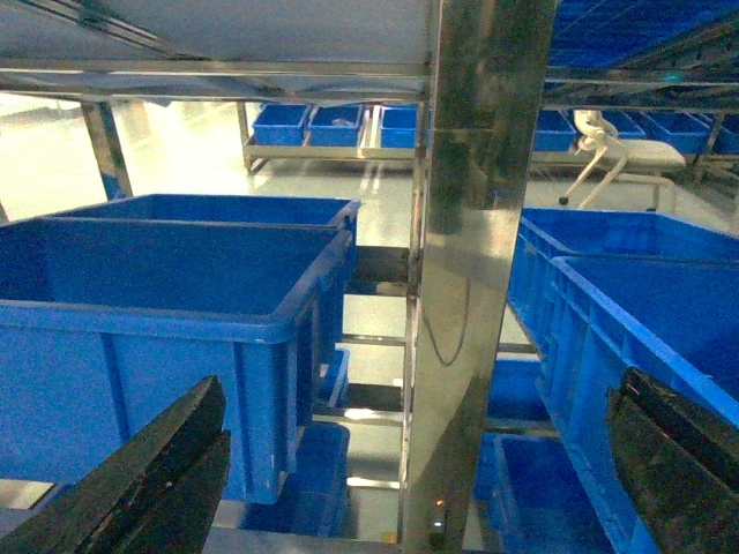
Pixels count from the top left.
What's the z-distance of pixel <507, 229> from the camera?
(a) 534 millimetres
(b) 112 millimetres
(c) 317 millimetres
(d) 189 millimetres
Answer: (d) 189 millimetres
Distance of pixel <246, 327> from the lens?
(a) 601 millimetres
(b) 323 millimetres
Answer: (b) 323 millimetres
If you stretched a string from pixel <416, 40> straight to pixel <246, 327>, how long would it be?
(a) 1000 millimetres
(b) 116 millimetres
(c) 487 millimetres
(d) 237 millimetres
Answer: (d) 237 millimetres
Would you say pixel <637, 426> lies more than 110 millimetres from where the camera is?
(a) No
(b) Yes
Answer: (a) No
Check whether the distance from the camera to pixel <416, 40> is below 500 millimetres.
(a) No
(b) Yes
Answer: (b) Yes
Given pixel <143, 358> and pixel <654, 483>, return the one closer to the camera.
(a) pixel <143, 358>
(b) pixel <654, 483>
Answer: (b) pixel <654, 483>
